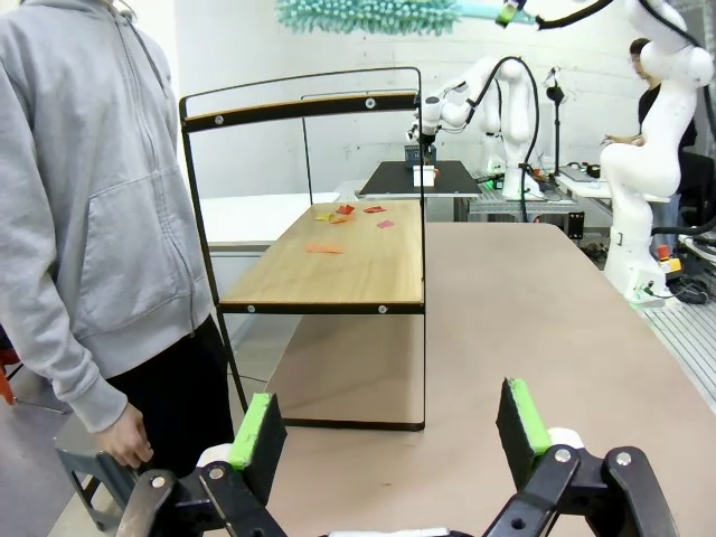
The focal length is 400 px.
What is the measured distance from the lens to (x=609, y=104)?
9.366 feet

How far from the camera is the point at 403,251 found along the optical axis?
0.475m

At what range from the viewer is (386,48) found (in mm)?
2922

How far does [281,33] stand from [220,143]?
1.551 meters

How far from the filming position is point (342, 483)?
0.363 metres

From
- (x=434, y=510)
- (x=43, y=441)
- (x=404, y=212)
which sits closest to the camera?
(x=434, y=510)

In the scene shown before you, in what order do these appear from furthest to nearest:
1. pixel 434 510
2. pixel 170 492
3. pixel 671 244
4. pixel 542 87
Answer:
pixel 542 87
pixel 671 244
pixel 434 510
pixel 170 492

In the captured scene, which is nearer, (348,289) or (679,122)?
(348,289)

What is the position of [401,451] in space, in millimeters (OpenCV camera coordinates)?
(36, 169, 398)

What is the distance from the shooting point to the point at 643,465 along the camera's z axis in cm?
8.2

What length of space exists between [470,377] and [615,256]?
668 mm

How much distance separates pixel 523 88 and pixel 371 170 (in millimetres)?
1908

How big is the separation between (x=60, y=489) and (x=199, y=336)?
1211 mm

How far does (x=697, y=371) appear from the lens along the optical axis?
0.621 meters

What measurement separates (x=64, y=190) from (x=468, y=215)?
71.14 inches

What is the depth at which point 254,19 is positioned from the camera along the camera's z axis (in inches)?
96.43

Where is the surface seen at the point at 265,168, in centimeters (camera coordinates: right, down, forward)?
(-73.7, -88.8, 281.0)

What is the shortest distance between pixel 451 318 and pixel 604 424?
1.003 feet

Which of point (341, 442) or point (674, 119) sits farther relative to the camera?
point (674, 119)

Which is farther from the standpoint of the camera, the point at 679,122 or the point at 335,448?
the point at 679,122

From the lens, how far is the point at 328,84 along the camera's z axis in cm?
318.9

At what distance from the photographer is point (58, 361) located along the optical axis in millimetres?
397

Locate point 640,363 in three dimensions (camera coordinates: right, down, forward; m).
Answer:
(0.388, 0.104, 0.476)
